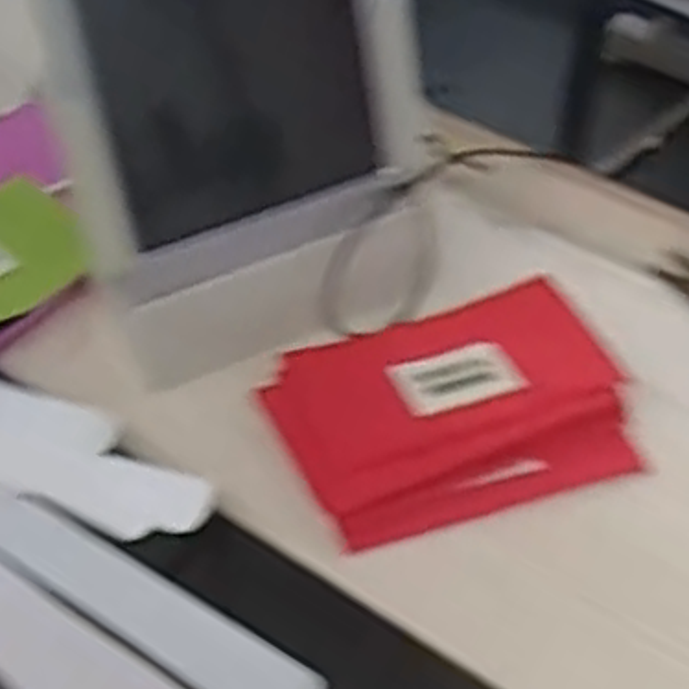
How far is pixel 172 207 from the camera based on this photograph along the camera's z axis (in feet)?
1.884

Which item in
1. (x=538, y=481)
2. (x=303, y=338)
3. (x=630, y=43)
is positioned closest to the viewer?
(x=538, y=481)

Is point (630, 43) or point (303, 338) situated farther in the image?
point (630, 43)

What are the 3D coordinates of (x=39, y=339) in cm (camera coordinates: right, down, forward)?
(-14.9, -0.3, 57.2)

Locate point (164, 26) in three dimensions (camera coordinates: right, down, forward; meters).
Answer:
(-0.078, -0.136, 0.523)

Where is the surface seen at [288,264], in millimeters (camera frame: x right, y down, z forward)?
(-26, -37, 554)

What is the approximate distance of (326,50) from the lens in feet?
2.031

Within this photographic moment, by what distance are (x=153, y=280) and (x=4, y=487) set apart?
0.386ft

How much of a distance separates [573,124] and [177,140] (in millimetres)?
1162

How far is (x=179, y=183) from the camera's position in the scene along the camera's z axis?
57.3 cm

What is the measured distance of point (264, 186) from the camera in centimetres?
62.6

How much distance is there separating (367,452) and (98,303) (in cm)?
15.3

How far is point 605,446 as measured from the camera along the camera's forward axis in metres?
0.528

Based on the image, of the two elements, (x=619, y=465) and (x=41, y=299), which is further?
(x=41, y=299)

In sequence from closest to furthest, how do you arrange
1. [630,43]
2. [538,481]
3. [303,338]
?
[538,481]
[303,338]
[630,43]

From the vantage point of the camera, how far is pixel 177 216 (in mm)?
581

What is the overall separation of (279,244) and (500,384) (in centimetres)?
12.1

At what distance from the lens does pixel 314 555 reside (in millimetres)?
482

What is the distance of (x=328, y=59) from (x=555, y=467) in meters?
0.245

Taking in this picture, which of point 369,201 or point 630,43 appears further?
point 630,43

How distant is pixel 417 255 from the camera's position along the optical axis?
23.12 inches

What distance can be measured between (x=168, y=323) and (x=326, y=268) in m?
0.079

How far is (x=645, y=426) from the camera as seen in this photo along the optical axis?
1.768 feet
